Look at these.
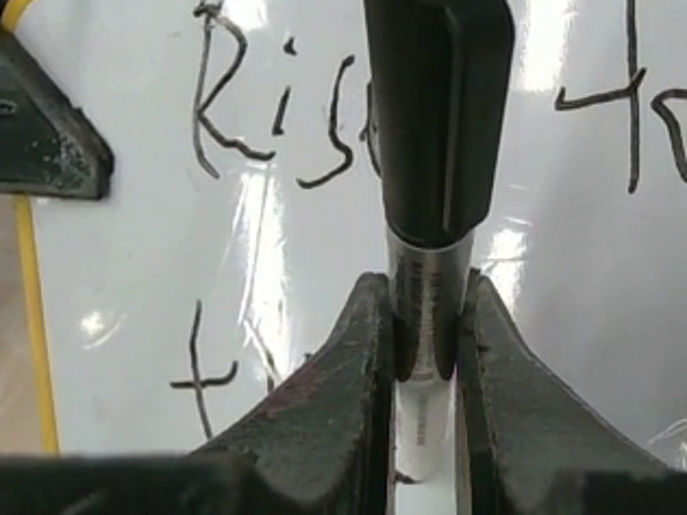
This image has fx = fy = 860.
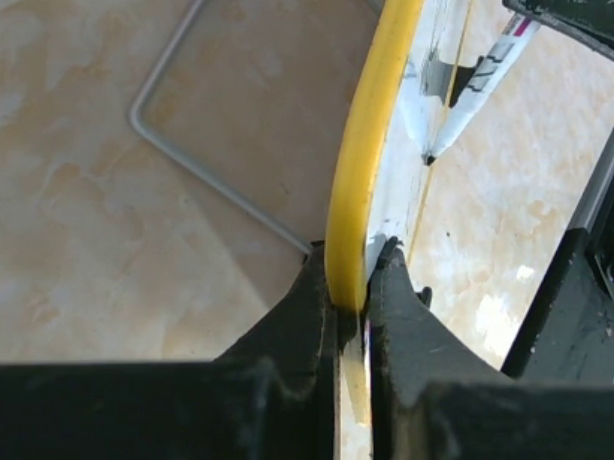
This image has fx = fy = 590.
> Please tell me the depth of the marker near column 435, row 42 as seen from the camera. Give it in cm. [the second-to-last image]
7.0 centimeters
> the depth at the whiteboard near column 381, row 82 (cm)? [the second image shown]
8.3 centimeters
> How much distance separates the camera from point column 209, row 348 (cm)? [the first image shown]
23.1 centimeters
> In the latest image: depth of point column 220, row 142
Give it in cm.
24.8 centimeters
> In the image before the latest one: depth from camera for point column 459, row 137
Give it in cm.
8.3 centimeters
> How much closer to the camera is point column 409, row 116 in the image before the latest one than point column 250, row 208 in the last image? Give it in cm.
17.2 centimeters
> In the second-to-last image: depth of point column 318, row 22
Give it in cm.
19.4 centimeters
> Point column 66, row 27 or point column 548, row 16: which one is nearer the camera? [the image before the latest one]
point column 548, row 16
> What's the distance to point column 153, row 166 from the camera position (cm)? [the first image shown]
23.1 centimeters
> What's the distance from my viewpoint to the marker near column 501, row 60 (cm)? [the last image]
21.1 centimeters
